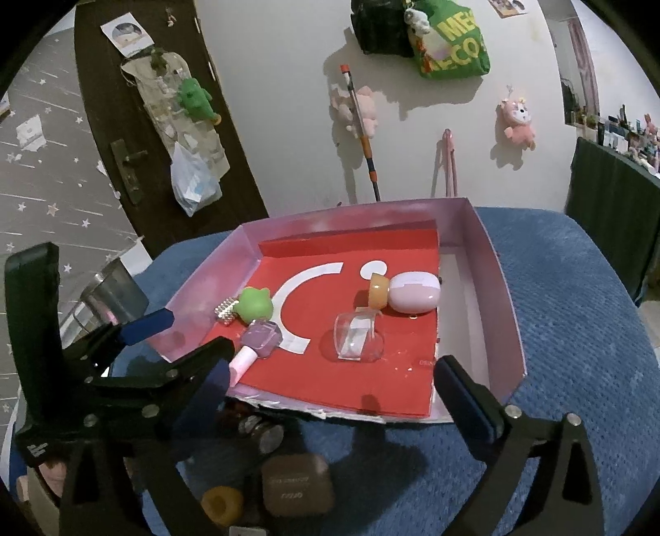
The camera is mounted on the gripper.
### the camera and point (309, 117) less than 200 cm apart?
Yes

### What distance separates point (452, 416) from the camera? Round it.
The camera is 9 cm from point (452, 416).

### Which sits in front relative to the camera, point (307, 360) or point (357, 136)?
I'd say point (307, 360).

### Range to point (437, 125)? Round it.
Roughly 91 cm from the viewpoint.

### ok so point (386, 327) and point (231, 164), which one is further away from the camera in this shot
Point (231, 164) is the more distant one.

